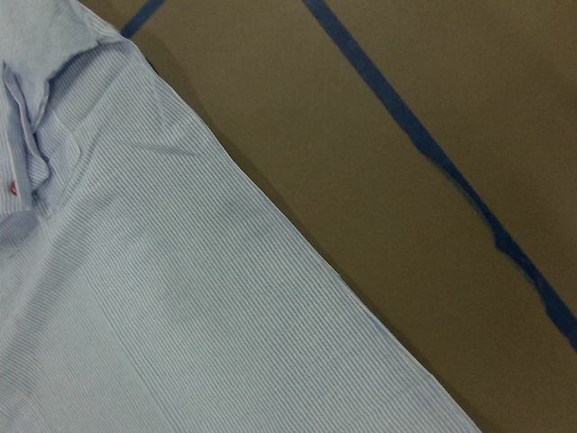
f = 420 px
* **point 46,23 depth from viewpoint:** 29.3 centimetres
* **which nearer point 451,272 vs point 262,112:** Point 451,272
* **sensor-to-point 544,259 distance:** 20.7 centimetres
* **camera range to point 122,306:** 28.7 centimetres
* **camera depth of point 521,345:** 21.0 centimetres
